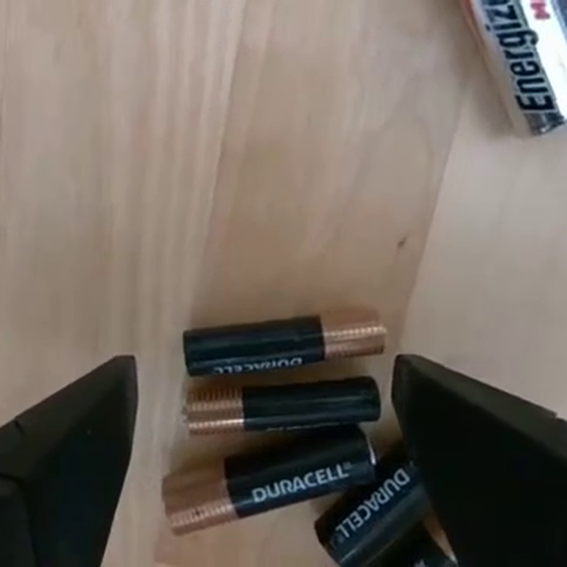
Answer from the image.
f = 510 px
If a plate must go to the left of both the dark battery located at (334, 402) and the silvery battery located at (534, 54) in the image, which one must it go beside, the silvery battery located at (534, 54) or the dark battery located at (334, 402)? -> The dark battery
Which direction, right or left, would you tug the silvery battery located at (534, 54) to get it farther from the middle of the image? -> Right
